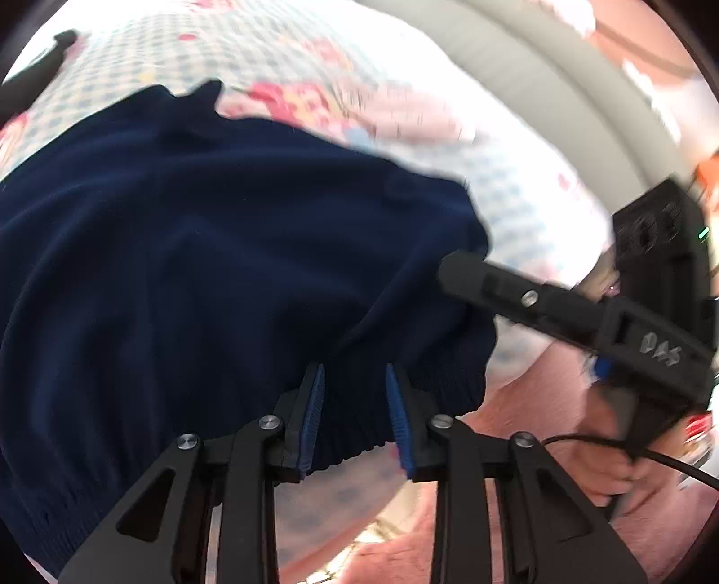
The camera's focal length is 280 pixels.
distance from camera to the point at (x=379, y=72) = 16 inches
distance from camera to the point at (x=507, y=139) = 15 inches
distance from camera to the point at (x=360, y=435) = 5 inches
distance from camera to the point at (x=573, y=230) = 13 inches
distance from camera to the point at (x=386, y=323) = 6 inches
distance from camera to the point at (x=357, y=360) = 5 inches
direct distance the point at (x=523, y=438)–the point at (x=357, y=360) = 3 inches
